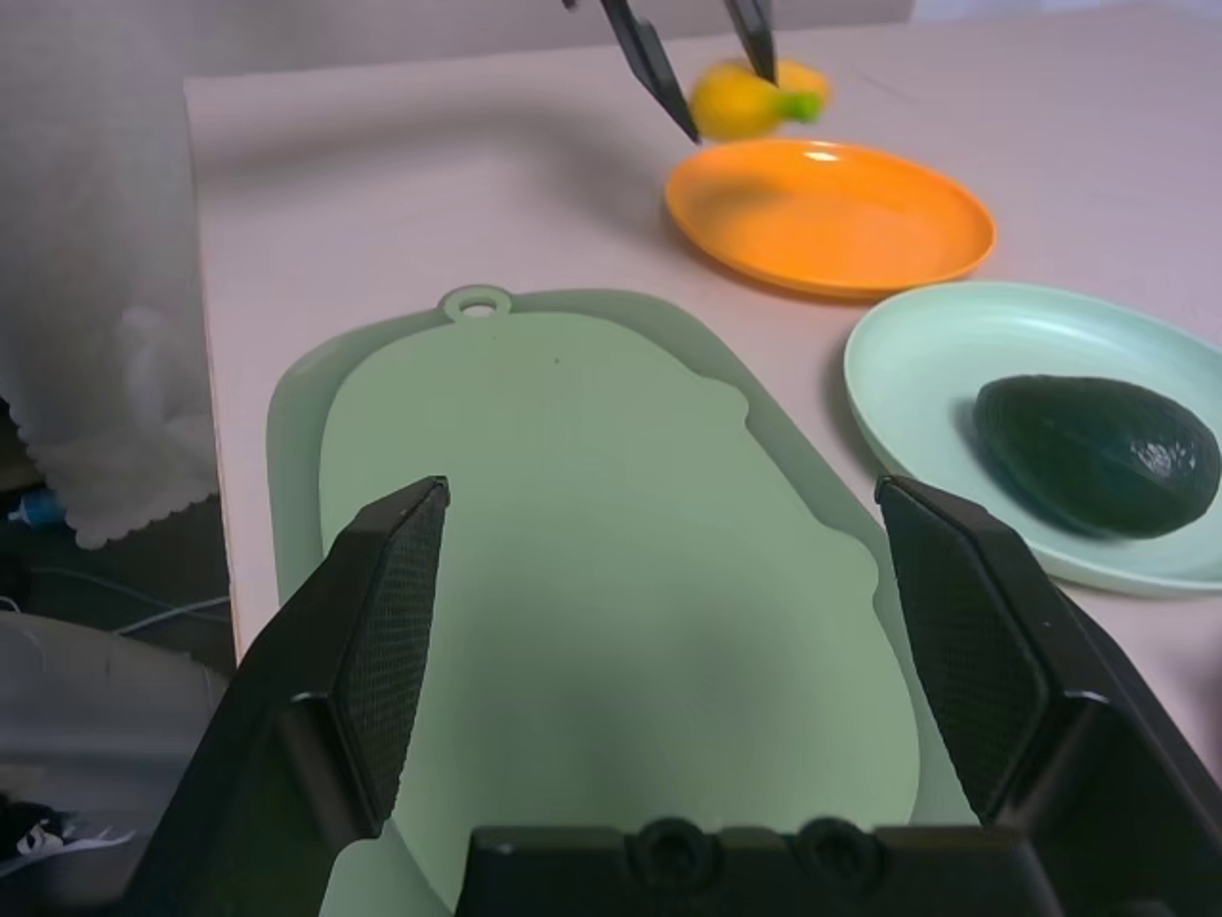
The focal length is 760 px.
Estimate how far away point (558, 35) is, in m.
0.92
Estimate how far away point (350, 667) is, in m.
0.08
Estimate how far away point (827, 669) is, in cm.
24.0
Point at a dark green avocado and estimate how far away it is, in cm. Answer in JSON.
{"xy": [1117, 459], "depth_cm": 25.9}
